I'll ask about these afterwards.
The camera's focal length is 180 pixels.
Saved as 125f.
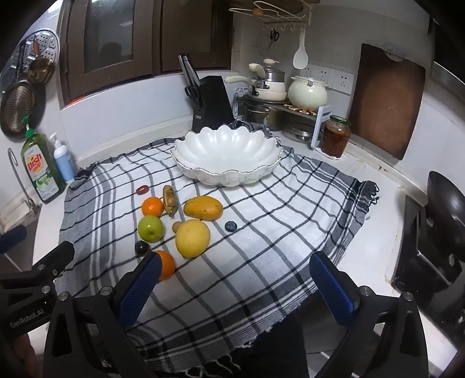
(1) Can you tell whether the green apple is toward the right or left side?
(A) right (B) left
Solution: (B) left
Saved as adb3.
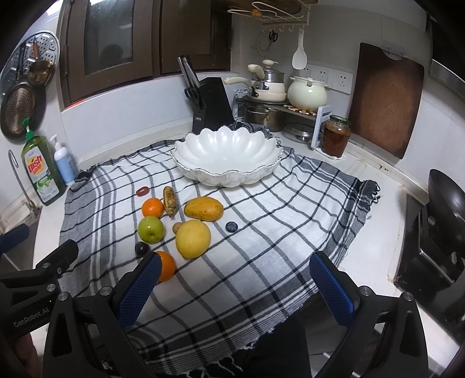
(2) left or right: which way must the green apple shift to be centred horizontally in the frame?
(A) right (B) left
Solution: (A) right
